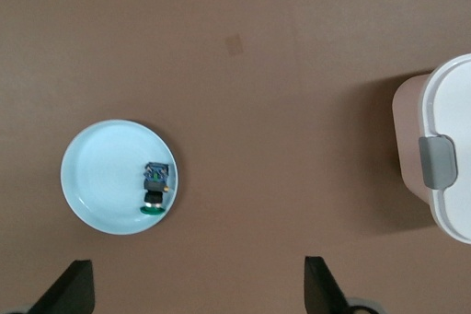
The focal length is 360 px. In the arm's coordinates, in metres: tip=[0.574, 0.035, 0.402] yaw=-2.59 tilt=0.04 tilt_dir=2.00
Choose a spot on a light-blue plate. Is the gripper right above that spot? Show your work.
Light-blue plate: pixel (107, 157)
Spot straight below the gripper: (218, 135)
Offset right in the image ≈ -0.180 m
Offset up in the image ≈ -0.031 m
Image right, in the arm's axes = (cos(yaw), sin(yaw)) = (cos(-2.59), sin(-2.59)) = (-0.852, -0.524)
Image up, in the arm's axes = (-sin(yaw), cos(yaw)) = (0.524, -0.852)
Move = offset right × image right + offset up × image up = -0.180 × (-0.852, -0.524) + (-0.031) × (0.524, -0.852) = (0.137, 0.121) m
New position = tip + move = (0.574, 0.035) + (0.137, 0.121) = (0.711, 0.156) m
Length of the move = √(0.137² + 0.121²) = 0.183 m
Lined up (within 0.02 m)? 0.183 ≥ 0.02, so no
